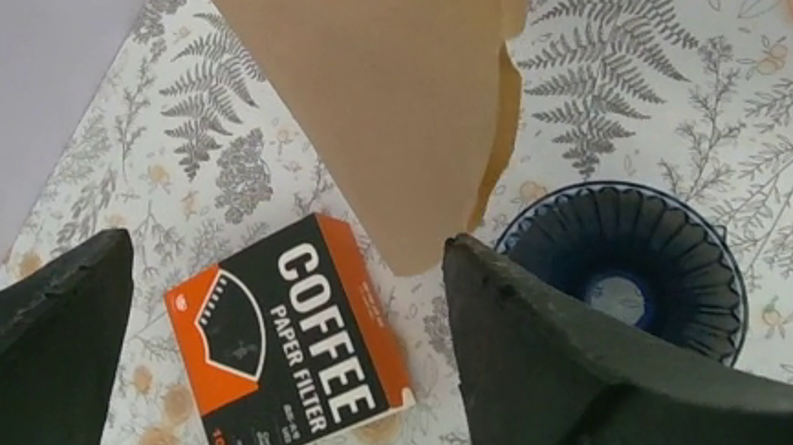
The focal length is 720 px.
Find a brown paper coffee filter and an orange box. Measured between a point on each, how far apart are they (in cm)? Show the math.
Brown paper coffee filter: pixel (374, 35), depth ~ 14.1 cm
Orange box: pixel (293, 359), depth ~ 44.3 cm
Offset across the image ~ 15.1 cm
Depth offset = 44.3 - 14.1 = 30.2 cm
Distance = sqrt(offset across the image**2 + depth offset**2) = sqrt(15.1**2 + 30.2**2) = 33.8 cm
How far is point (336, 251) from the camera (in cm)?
45.7
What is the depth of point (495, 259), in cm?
12.3
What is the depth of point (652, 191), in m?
0.277
